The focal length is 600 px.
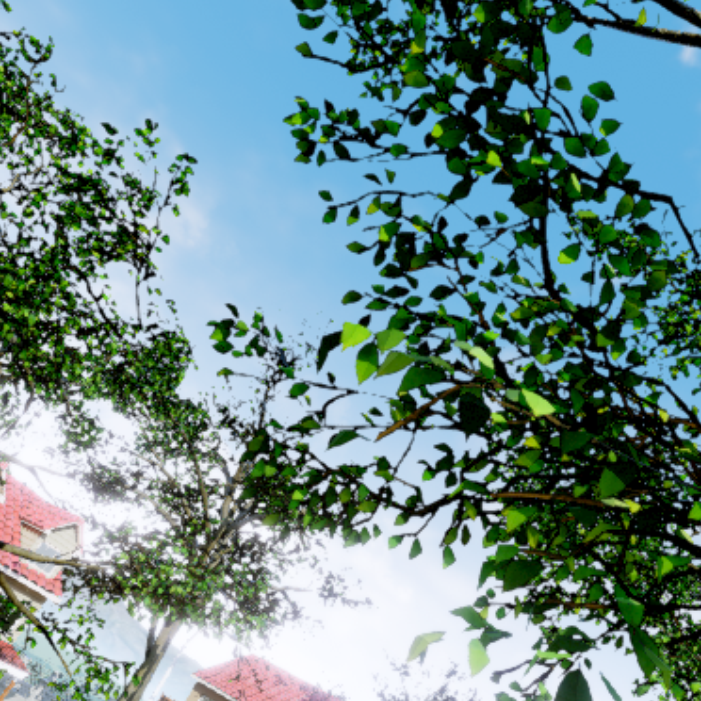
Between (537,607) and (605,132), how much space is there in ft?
5.65

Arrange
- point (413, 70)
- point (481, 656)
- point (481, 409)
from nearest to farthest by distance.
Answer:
point (481, 409) < point (481, 656) < point (413, 70)

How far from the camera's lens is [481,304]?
3.41 meters

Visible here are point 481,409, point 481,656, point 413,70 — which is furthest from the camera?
point 413,70

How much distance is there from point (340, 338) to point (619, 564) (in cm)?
234

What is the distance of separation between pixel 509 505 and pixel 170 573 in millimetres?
7704

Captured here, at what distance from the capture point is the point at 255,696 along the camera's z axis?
44875mm

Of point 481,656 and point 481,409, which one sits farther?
point 481,656

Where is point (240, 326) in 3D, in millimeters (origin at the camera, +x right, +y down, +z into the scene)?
(-592, -142, 3395)

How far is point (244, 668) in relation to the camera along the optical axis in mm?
49061

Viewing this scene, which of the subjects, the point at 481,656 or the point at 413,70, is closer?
the point at 481,656

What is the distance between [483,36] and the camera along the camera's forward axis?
79.8 inches

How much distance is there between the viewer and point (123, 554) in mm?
9395

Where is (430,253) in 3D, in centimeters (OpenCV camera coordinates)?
(38, -45, 273)

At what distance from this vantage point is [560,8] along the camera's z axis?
6.79ft

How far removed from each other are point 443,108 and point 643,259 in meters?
0.98

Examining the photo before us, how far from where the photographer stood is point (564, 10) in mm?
2077

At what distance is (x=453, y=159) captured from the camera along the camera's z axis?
7.78ft

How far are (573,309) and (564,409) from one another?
64 centimetres

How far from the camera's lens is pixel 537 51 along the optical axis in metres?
2.26

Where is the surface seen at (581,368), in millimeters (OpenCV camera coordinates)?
(1125, 79, 2837)

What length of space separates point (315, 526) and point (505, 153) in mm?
2442
